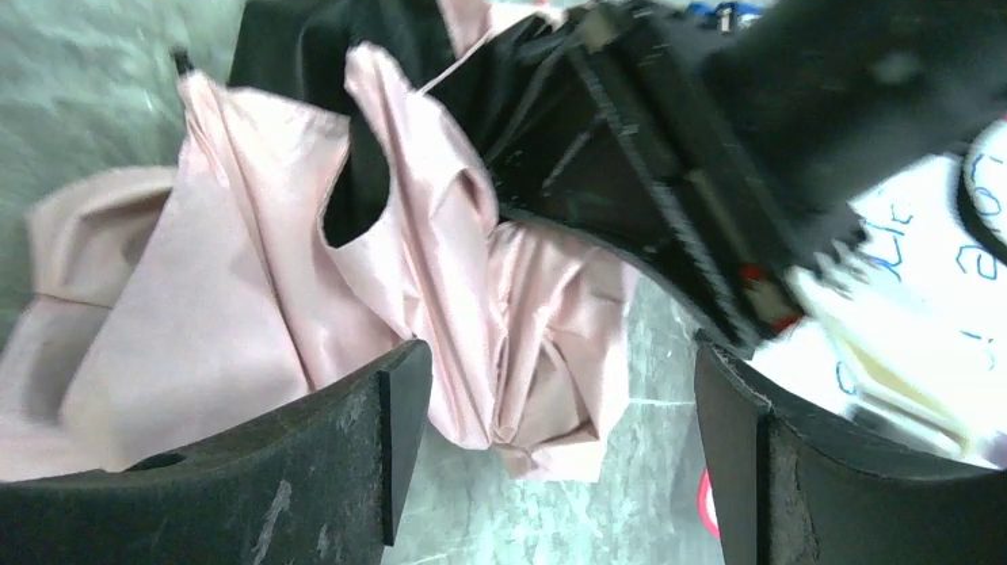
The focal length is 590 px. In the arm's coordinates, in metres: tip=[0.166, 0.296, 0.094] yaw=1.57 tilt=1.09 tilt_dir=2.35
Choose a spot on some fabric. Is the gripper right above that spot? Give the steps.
Fabric: at (205, 312)
Where the gripper would land: (429, 323)
Offset right in the image ≈ -0.056 m
Offset up in the image ≈ 0.013 m
Image right, in the arm's axes = (cos(yaw), sin(yaw)) = (cos(1.57), sin(1.57)) = (0.001, 1.000)
Image up, in the arm's axes = (-sin(yaw), cos(yaw)) = (-1.000, 0.001)
Move = offset right × image right + offset up × image up = -0.056 × (0.001, 1.000) + 0.013 × (-1.000, 0.001) = (-0.013, -0.056) m
New position = tip + move = (0.166, 0.296) + (-0.013, -0.056) = (0.153, 0.240) m
Length of the move = √((-0.013)² + (-0.056)²) = 0.057 m
Lined up (within 0.02 m)? 0.057 ≥ 0.02, so no
